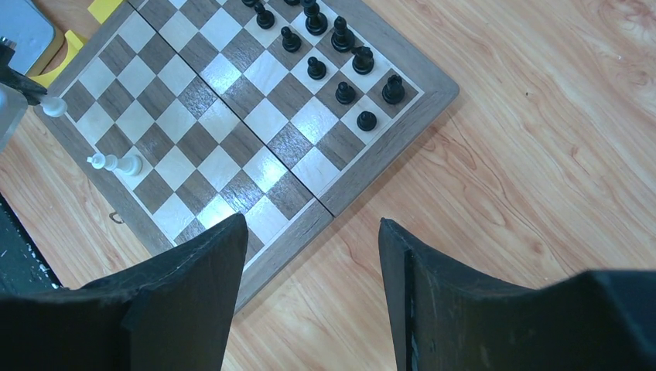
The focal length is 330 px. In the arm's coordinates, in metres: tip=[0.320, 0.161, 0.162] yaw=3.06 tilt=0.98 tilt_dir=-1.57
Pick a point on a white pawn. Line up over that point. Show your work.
White pawn: at (128, 165)
Where the gripper would land: (341, 219)
Gap right in the picture: about -0.185 m
Gap up in the picture: about 0.048 m
Picture right, in the arm's axes = (cos(yaw), sin(yaw)) = (cos(3.06), sin(3.06)) = (-0.997, 0.082)
Picture up, in the arm's axes = (-sin(yaw), cos(yaw)) = (-0.082, -0.997)
Move = gap right * picture right + gap up * picture up = -0.185 * (-0.997, 0.082) + 0.048 * (-0.082, -0.997) = (0.181, -0.063) m
Target = tip + move = (0.320, 0.161) + (0.181, -0.063) = (0.501, 0.098) m
Length of the move = sqrt(0.181^2 + (-0.063)^2) = 0.192 m
Already lined up (within 0.02 m)? 0.192 >= 0.02, so no
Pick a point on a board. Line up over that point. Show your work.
Board: at (185, 89)
Where the gripper would land: (341, 219)
Gap right in the picture: about -0.138 m
Gap up in the picture: about 0.118 m
Picture right, in the arm's axes = (cos(yaw), sin(yaw)) = (cos(3.06), sin(3.06)) = (-0.997, 0.082)
Picture up, in the arm's axes = (-sin(yaw), cos(yaw)) = (-0.082, -0.997)
Move = gap right * picture right + gap up * picture up = -0.138 * (-0.997, 0.082) + 0.118 * (-0.082, -0.997) = (0.128, -0.129) m
Target = tip + move = (0.320, 0.161) + (0.128, -0.129) = (0.448, 0.032) m
Length of the move = sqrt(0.128^2 + (-0.129)^2) = 0.182 m
Already lined up (within 0.02 m)? 0.182 >= 0.02, so no
